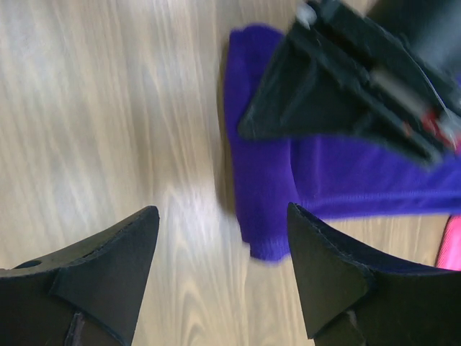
(1) Which way is the purple towel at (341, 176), left or right of the gripper jaws? Reply in plain English.
Solution: From what I can see, right.
(2) What forward advance puts the fingertips level with the purple towel? Reply in plain English.
Solution: 3.3 in from the fingertips.
